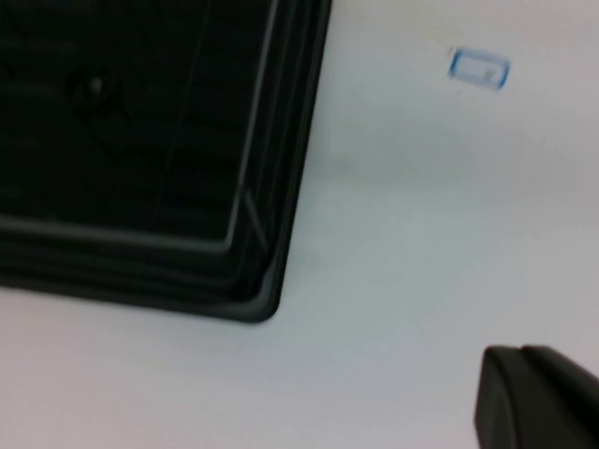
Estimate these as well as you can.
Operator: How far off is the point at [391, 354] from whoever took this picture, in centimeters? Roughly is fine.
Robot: approx. 36 cm
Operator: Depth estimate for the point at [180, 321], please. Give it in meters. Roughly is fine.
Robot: approx. 0.37 m
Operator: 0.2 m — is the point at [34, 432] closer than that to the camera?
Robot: nope
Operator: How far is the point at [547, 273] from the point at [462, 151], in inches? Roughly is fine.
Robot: approx. 4 in
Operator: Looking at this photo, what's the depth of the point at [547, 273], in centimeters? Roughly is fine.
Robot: approx. 37 cm
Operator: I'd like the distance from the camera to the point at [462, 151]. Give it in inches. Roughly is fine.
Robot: approx. 16 in
